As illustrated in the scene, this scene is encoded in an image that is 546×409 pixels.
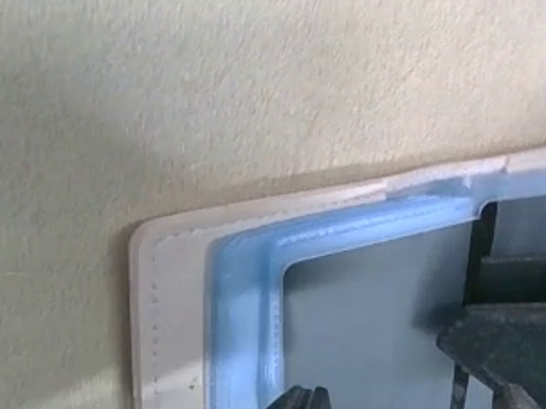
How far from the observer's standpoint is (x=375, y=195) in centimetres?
17.8

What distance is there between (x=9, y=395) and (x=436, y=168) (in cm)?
10.4

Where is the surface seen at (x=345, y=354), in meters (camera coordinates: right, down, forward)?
(0.016, 0.032, 0.167)

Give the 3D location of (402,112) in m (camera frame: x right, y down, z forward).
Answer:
(0.030, -0.021, 0.176)

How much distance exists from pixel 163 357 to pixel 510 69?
0.11 meters

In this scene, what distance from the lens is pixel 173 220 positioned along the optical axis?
153mm

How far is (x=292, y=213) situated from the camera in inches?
6.55

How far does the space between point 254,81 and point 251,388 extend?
0.07 m

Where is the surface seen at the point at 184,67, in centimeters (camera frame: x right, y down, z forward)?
(-1.4, -2.3, 14.4)

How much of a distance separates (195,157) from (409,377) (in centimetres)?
7.3

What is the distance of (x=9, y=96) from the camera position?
13.0cm

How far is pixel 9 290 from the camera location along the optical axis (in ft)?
0.46

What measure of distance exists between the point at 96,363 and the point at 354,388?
0.06 metres

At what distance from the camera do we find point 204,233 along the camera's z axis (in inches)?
6.19

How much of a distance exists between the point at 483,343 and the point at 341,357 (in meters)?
0.03

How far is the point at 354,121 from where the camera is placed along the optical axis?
0.17 m

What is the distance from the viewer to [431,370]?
0.18m

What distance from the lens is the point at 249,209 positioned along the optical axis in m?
0.16

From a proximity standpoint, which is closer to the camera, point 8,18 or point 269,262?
point 8,18
